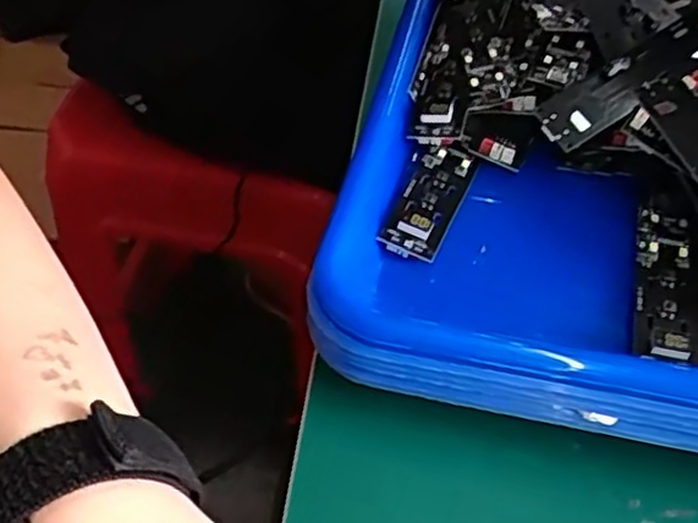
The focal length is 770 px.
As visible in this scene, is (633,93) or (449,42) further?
(449,42)

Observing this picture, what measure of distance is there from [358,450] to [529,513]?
2.55 inches

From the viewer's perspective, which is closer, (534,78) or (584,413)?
(584,413)

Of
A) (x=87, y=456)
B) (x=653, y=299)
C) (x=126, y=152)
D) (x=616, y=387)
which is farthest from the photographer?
(x=126, y=152)

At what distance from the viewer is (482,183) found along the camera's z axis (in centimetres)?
32.9

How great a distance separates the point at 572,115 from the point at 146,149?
0.419 meters

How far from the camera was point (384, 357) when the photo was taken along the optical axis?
26.3cm

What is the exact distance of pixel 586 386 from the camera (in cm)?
25.0

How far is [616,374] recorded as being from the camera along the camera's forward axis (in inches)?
9.69

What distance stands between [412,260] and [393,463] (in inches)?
3.06

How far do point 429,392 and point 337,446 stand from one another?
4.3cm

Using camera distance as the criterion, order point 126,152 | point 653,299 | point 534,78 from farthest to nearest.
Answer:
1. point 126,152
2. point 534,78
3. point 653,299

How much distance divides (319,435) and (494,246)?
10.1 centimetres

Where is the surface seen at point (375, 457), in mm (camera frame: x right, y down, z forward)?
(10, 73, 286)

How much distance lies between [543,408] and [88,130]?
50.4 cm

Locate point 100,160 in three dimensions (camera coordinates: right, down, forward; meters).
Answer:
(-0.213, -0.087, 0.665)

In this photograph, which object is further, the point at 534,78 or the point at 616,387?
the point at 534,78

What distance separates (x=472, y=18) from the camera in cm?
36.3

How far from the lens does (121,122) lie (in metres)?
0.631

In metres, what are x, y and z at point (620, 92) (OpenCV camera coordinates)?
(0.110, -0.068, 0.311)

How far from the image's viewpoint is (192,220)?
680 millimetres

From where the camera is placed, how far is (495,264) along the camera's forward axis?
1.005ft

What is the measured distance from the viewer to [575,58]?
33.7cm
